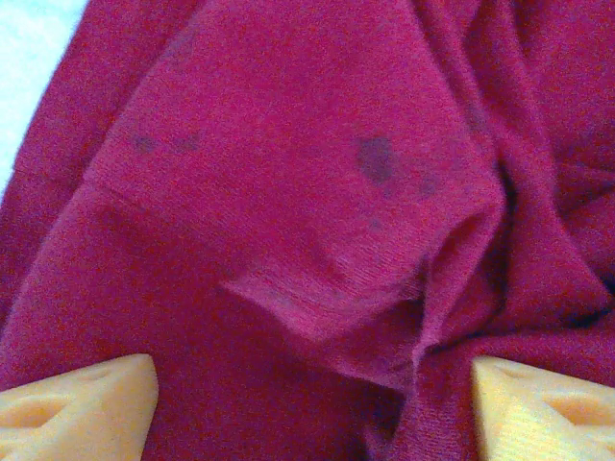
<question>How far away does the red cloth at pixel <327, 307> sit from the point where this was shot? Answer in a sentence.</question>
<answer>The distance from the camera to the red cloth at pixel <327, 307> is 3.5 inches.</answer>
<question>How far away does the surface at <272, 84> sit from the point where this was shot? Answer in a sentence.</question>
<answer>The distance from the camera to the surface at <272, 84> is 3.4 inches.</answer>
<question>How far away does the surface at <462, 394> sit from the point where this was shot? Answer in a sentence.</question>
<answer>The distance from the camera to the surface at <462, 394> is 3.4 inches.</answer>
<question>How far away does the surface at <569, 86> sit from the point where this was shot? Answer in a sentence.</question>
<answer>The distance from the camera to the surface at <569, 86> is 3.9 inches.</answer>
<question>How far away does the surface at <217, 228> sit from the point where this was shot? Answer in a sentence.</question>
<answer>The distance from the camera to the surface at <217, 228> is 3.4 inches.</answer>
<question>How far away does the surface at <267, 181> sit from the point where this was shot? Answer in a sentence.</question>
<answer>The distance from the camera to the surface at <267, 181> is 3.4 inches.</answer>
